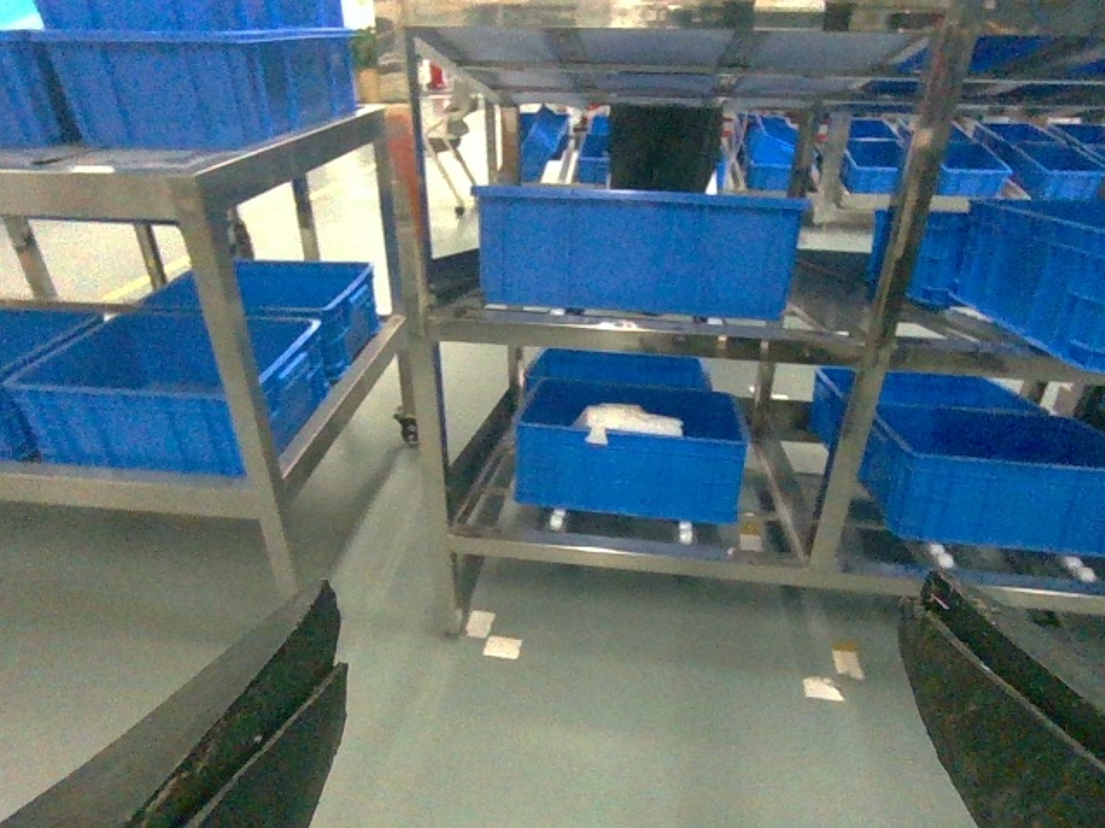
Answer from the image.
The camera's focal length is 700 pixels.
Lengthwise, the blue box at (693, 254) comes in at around 45.5 centimeters.
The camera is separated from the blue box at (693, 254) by 100.0 centimeters.
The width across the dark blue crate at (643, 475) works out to 40.4 centimeters.
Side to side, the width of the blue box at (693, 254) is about 16.9 centimeters.
